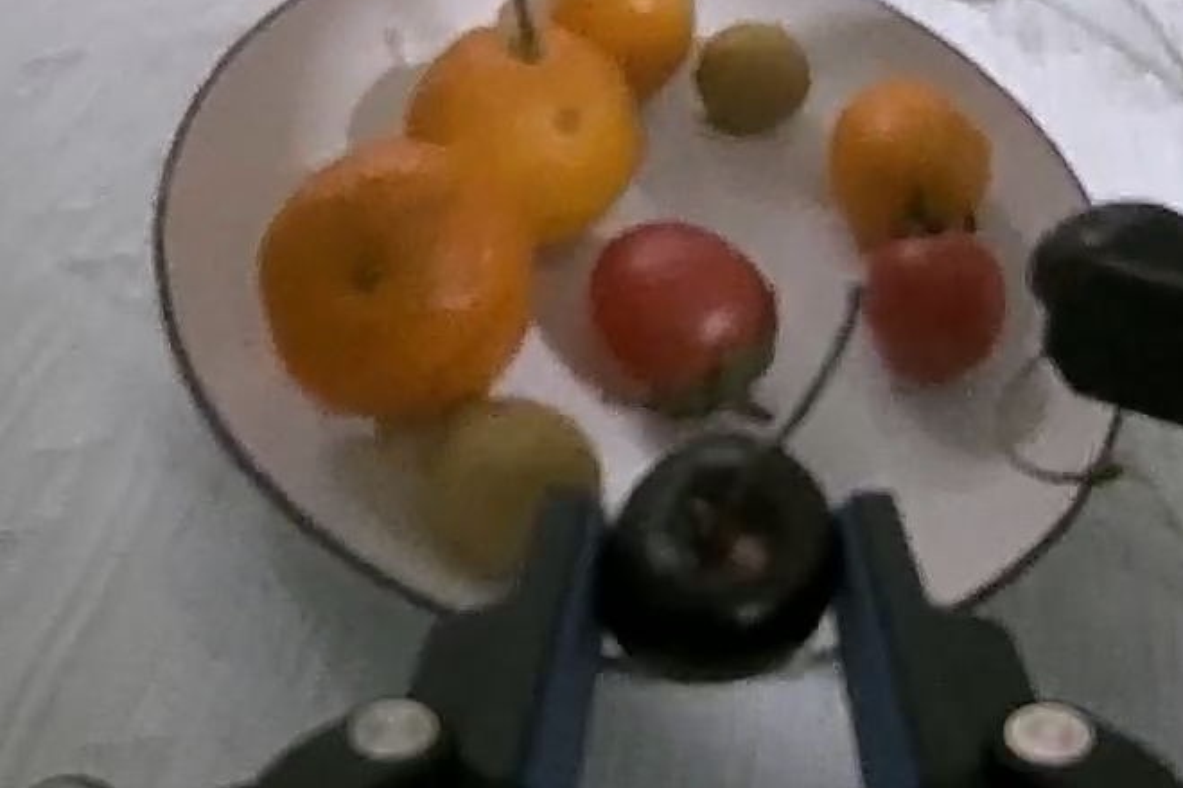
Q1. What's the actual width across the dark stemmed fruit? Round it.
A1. 3 centimeters

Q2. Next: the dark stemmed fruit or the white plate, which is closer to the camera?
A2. The dark stemmed fruit

